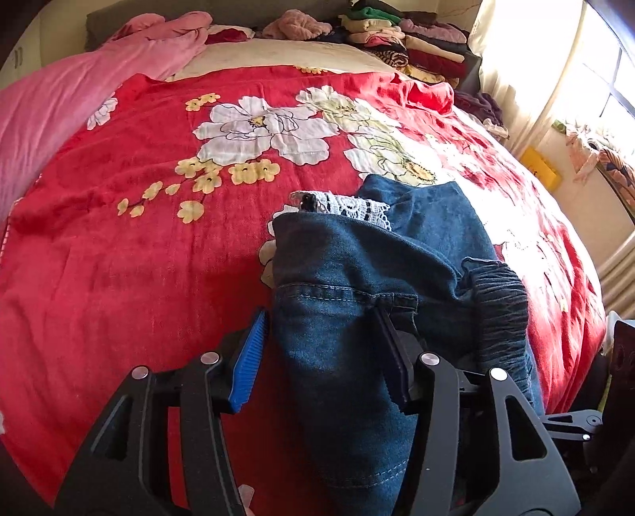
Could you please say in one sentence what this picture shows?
A two-jawed black gripper is positioned at a folded denim garment lying on a bed with a floral cover.
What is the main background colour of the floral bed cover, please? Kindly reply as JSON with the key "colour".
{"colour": "red"}
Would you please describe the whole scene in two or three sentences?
The view looks across a bed with a floral cover, where a folded denim garment lies close to a black gripper. Stacks of folded clothes sit at the far end of the bed, with a pink cover bunched to the left. Bright light comes through a curtained window on the right.
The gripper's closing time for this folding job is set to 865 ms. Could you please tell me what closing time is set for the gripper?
865 ms
Not the pixel distance, the real one: how far is the red floral bedspread at [139, 238] from the denim pants at [349, 278]? A rough figure will do.
157 millimeters.
